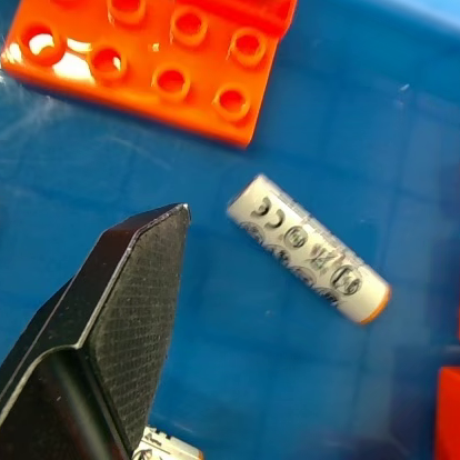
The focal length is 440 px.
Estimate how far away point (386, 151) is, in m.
0.135
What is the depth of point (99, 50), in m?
0.105
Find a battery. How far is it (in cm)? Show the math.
Location: (307, 249)
Endpoints: (242, 192), (380, 312)
Size in the image = √((380 − 242)² + (312 − 192)²) = 183 px
True size ≈ 5.1 cm
Depth = focal length × true size / size in the image = 440 × 5.1 / 183 = 12.3 cm
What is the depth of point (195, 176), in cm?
11.8
